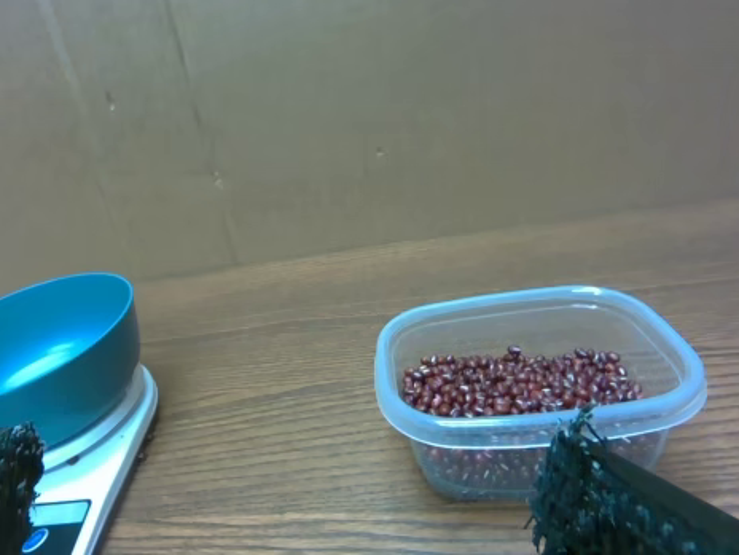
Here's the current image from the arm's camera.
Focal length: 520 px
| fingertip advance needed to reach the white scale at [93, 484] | 6.8 in |
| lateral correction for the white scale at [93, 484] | left |
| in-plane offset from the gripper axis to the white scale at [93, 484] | 5.2 in to the left, 7.7 in down |
